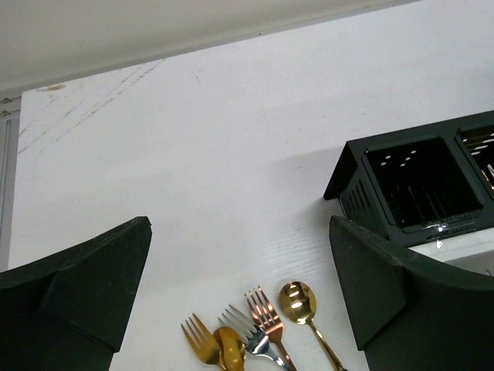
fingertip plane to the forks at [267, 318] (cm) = 1.7
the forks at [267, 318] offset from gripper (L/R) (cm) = right 2.6
